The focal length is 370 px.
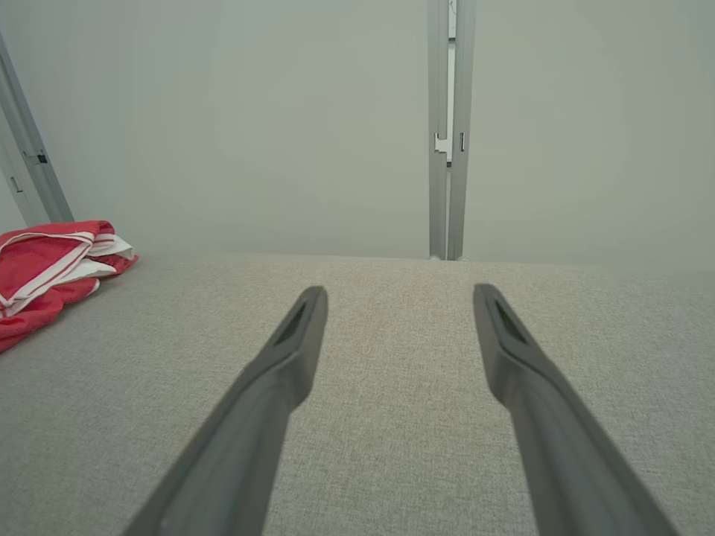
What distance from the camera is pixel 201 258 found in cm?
57.4

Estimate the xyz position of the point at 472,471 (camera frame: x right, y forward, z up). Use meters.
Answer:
(0.072, 0.223, -0.127)

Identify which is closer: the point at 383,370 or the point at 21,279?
the point at 383,370

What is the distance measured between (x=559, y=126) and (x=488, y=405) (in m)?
0.581

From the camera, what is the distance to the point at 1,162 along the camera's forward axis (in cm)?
84.4

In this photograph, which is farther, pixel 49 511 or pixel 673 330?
pixel 673 330

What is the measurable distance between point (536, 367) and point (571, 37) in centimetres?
71.5

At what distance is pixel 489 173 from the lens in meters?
0.707

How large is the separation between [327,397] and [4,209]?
3.209ft

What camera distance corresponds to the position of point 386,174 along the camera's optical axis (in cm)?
76.3

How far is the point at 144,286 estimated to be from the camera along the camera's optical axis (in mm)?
493

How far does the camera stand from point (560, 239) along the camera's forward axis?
71.5 cm

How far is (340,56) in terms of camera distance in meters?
0.687

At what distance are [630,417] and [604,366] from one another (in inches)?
1.98

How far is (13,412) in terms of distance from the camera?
0.314 meters

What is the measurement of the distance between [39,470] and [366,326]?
0.868ft

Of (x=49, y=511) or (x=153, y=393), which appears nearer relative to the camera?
(x=49, y=511)

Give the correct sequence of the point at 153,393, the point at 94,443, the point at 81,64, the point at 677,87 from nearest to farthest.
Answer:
the point at 94,443 → the point at 153,393 → the point at 677,87 → the point at 81,64

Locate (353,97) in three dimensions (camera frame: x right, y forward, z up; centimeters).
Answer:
(-0.7, 71.3, 33.1)

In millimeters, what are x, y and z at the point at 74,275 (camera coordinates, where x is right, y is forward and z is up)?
(-353, 480, -9)

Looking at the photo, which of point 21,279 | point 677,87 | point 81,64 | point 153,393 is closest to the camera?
point 153,393

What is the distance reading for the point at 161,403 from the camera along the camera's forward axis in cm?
30.1

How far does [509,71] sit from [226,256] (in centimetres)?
57.5
